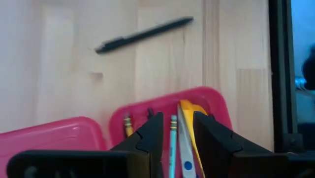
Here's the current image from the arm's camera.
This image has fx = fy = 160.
Q1. Compute the lateral displacement of the yellow-bodied pencil at x=127, y=125 from the center of the fingertips.
(A) 2.0 inches to the right
(B) 2.0 inches to the left
A1. B

Q2. how far is the green pencil at x=173, y=143 in front of gripper along the direction its pointing
(A) 5.7 inches
(B) 2.7 inches
A2. B

Q3. Operator here: in the gripper camera, should I jog up or down to aim at the green pencil at x=173, y=143?
(A) up
(B) down
A3. B

